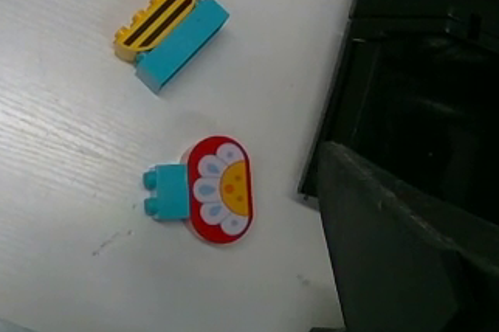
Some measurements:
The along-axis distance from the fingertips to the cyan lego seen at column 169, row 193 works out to 9.6 cm.
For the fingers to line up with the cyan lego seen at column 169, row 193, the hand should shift 0.3 cm to the right.
